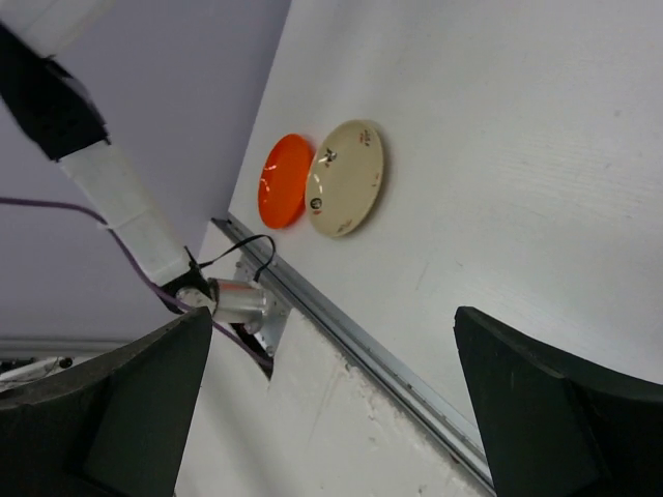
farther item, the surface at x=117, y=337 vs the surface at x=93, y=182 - The surface at x=117, y=337
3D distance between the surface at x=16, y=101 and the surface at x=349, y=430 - 0.448 meters
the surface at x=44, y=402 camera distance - 0.066 meters
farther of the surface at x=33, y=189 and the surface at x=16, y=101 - The surface at x=33, y=189
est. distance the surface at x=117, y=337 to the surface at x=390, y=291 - 0.671 meters
